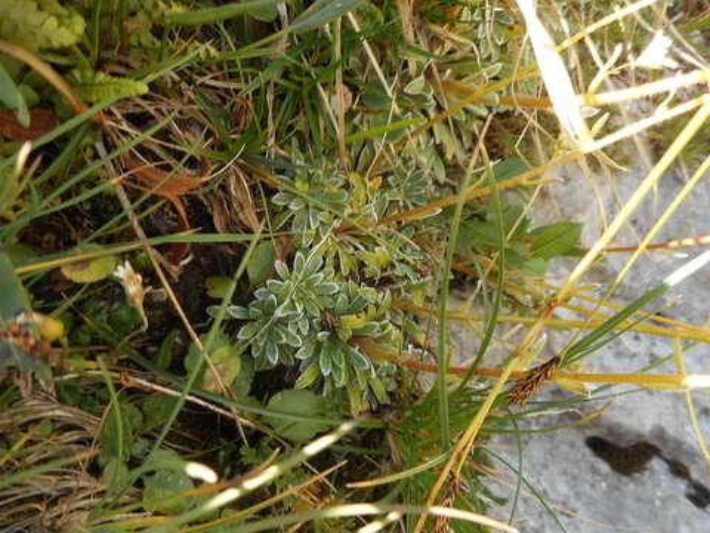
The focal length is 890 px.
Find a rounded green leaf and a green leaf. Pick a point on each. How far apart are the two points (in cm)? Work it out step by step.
Rounded green leaf: pixel (166, 492), depth ≈ 27.8 cm
Green leaf: pixel (104, 86), depth ≈ 25.6 cm
Offset across the image ≈ 12.3 cm
Depth offset = 27.8 − 25.6 = 2.2 cm
Straight-line distance = √(offset across the image² + depth offset²) = √(12.3² + 2.2²) = 12.5 cm
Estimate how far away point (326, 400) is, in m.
0.31
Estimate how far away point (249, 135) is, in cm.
28.9
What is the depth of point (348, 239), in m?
0.32
